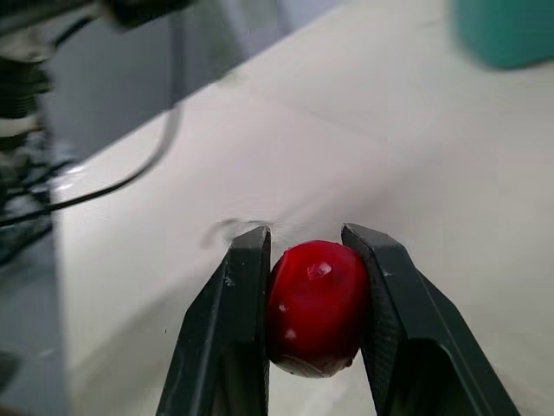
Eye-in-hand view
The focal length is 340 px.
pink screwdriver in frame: No
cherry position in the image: (x=313, y=305)
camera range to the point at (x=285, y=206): 35.0 cm
